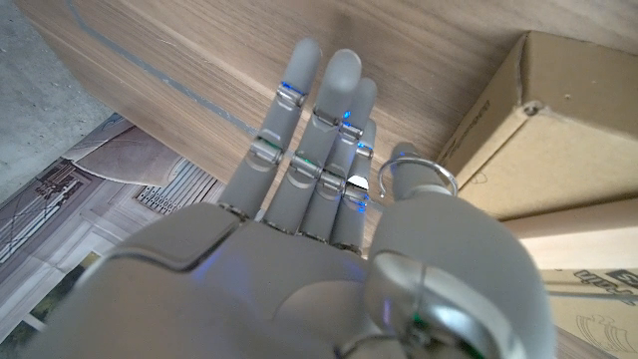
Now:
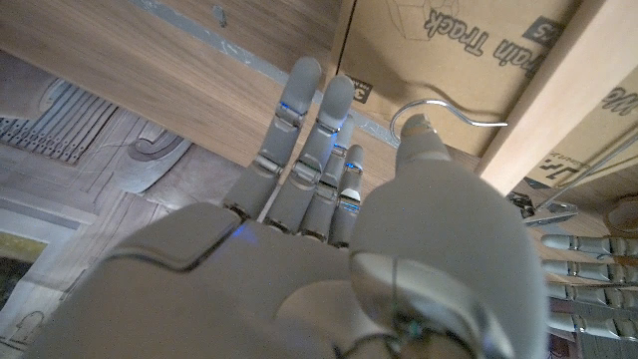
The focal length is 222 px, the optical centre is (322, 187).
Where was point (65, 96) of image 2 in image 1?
[185, 169]
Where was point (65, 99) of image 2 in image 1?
[185, 172]
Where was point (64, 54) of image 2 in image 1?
[195, 149]
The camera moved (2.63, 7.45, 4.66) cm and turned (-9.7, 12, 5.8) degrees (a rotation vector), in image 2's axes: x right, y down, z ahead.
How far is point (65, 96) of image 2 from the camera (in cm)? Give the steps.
Match in image 1: (185, 169)
Lens distortion: small, but non-square pixels can throw off triangulation
Estimated depth ≈ 43.3 cm
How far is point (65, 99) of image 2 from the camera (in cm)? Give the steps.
Match in image 1: (185, 172)
Lens distortion: small, but non-square pixels can throw off triangulation
Estimated depth ≈ 43.2 cm
